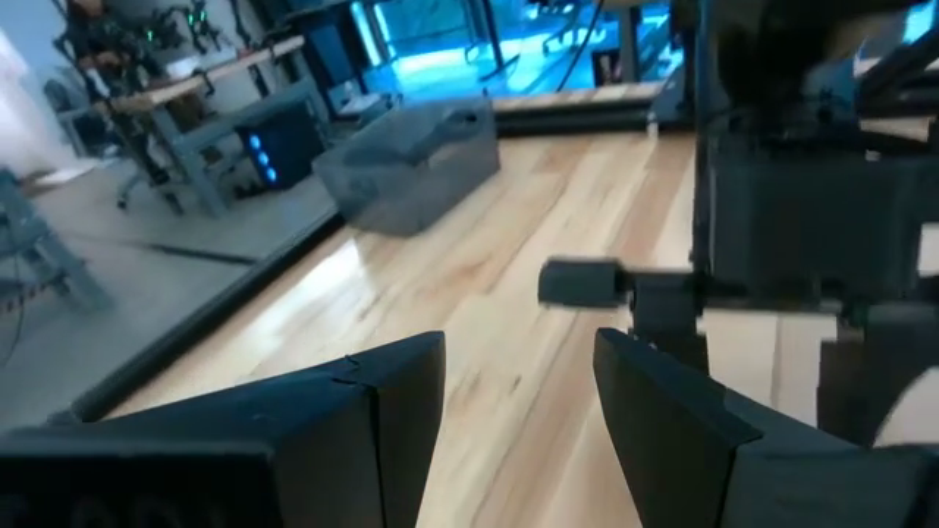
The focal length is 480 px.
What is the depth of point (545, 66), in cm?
420.3
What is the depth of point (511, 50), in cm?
466.6
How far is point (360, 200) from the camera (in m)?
0.51
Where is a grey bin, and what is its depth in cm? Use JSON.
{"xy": [402, 170], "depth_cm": 46.8}
